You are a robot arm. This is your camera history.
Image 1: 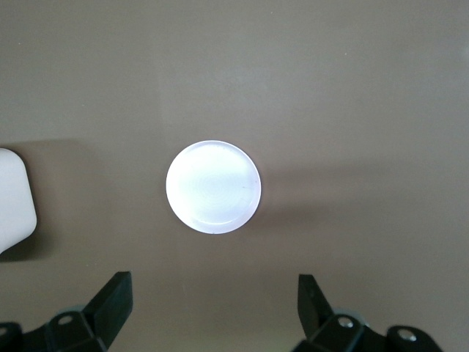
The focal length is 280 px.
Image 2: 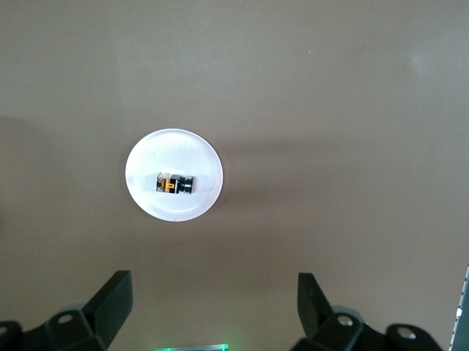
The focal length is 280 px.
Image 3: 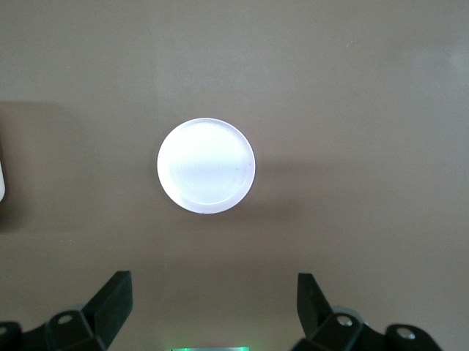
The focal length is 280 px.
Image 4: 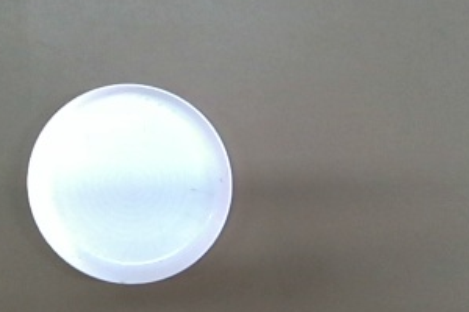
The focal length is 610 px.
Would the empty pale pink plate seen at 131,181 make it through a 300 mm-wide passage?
Yes
